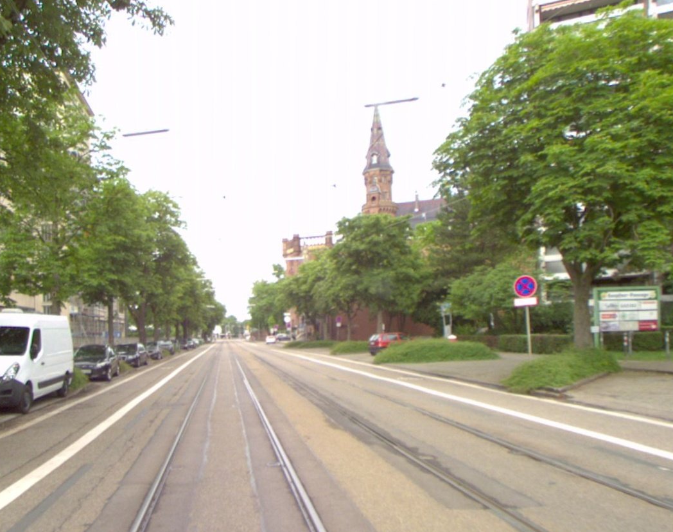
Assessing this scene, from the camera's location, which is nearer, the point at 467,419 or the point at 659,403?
the point at 467,419

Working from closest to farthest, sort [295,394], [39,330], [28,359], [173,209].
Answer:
[28,359], [39,330], [295,394], [173,209]

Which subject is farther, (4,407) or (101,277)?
(101,277)

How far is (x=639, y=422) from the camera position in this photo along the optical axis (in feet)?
36.8

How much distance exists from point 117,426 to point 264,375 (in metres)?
12.0

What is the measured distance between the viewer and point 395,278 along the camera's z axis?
157ft

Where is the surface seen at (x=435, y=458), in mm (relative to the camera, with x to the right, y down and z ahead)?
(1224, 2525, 7685)

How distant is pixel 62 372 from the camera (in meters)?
15.4

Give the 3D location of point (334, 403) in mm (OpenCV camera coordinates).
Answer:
(-130, 3251, 13608)

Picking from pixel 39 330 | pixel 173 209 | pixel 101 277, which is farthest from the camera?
pixel 173 209

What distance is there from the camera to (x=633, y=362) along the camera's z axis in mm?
23252

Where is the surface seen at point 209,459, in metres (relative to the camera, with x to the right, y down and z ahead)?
(-1.76, 2.64, 7.54)

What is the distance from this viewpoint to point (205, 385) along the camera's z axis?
18831mm

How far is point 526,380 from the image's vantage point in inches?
637

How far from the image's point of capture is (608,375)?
18312 millimetres

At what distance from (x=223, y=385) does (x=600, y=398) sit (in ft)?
35.0

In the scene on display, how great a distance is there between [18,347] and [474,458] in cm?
1156

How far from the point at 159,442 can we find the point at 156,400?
6.27 m

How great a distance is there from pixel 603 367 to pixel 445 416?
9291 millimetres

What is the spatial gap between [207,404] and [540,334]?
1051 inches

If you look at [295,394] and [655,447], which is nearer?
[655,447]

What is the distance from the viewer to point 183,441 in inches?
358

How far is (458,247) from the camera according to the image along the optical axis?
1721 inches
